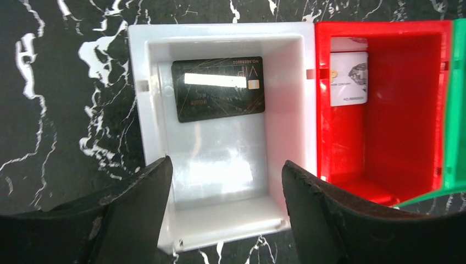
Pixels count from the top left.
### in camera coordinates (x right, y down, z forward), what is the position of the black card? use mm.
(-10, -47, 224)

